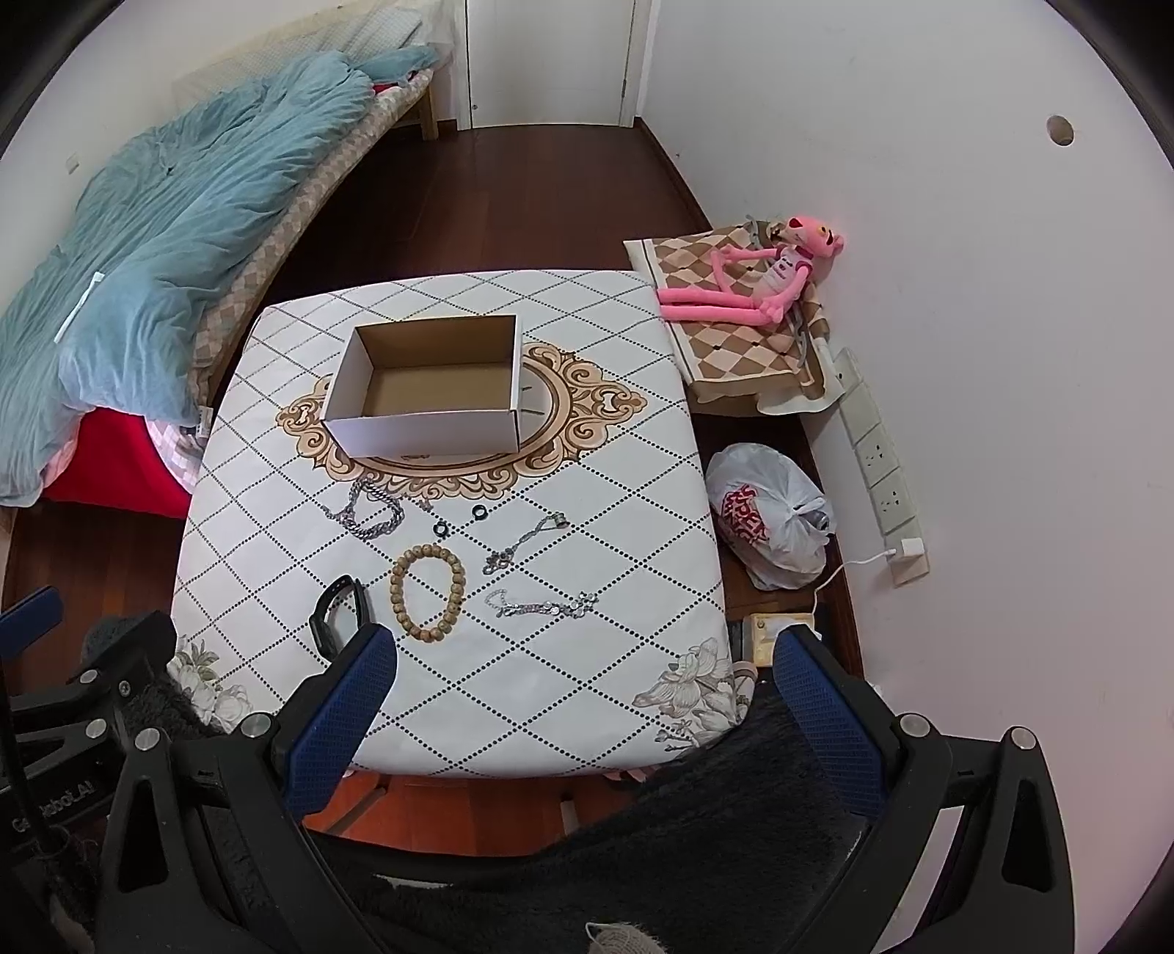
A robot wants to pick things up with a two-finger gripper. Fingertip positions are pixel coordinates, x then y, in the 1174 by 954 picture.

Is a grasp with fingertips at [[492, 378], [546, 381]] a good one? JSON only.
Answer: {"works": true}

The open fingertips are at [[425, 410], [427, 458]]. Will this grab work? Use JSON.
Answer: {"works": true}

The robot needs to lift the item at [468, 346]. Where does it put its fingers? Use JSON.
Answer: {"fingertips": [[499, 379], [536, 375]]}

